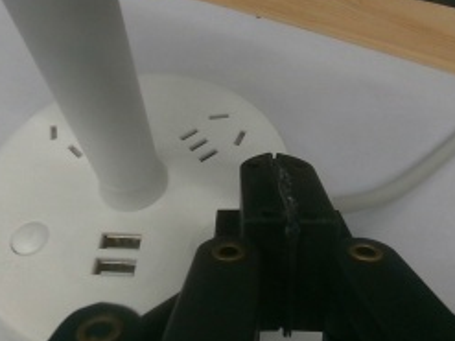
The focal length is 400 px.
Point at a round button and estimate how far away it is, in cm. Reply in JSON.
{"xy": [28, 238], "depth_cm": 13.1}
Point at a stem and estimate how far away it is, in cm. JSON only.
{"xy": [78, 65], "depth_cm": 9.0}
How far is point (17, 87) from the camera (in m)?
0.215
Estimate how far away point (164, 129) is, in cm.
15.5
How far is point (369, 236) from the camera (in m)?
0.160
